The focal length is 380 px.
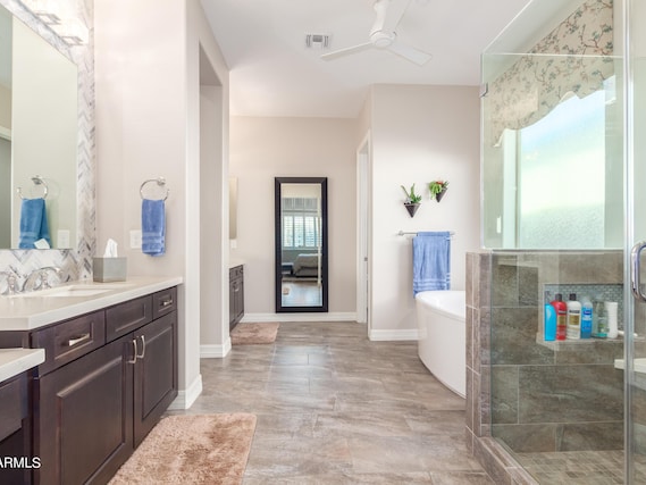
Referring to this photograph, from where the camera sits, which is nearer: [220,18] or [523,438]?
[523,438]

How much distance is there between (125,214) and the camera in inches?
96.0

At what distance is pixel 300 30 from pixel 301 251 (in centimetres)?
285

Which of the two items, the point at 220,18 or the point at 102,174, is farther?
the point at 220,18

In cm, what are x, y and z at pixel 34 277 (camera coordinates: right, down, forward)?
(-144, 18, 187)

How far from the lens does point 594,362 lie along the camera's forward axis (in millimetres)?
1787

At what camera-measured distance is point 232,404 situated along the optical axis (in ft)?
8.34

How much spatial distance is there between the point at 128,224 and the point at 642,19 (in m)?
2.74

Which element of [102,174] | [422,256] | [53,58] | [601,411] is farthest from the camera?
[422,256]

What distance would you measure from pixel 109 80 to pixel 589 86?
276 cm

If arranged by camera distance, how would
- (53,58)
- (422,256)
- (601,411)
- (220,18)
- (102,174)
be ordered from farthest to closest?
1. (422,256)
2. (220,18)
3. (102,174)
4. (53,58)
5. (601,411)

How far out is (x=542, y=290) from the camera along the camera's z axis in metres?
1.87

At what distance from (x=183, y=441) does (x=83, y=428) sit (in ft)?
2.62

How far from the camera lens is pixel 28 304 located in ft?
4.45

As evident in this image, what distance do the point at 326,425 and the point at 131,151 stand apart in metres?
2.12

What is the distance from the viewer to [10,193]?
1.78 metres

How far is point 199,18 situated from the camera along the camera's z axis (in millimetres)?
2813

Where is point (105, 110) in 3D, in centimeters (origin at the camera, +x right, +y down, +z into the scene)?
(-142, -86, 244)

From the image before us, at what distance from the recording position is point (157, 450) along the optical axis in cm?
194

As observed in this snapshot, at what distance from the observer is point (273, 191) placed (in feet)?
17.2

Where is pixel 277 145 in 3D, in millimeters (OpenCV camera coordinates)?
(-638, -1357, 5284)

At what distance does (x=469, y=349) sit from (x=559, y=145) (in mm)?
1154

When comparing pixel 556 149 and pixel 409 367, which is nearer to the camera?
pixel 556 149
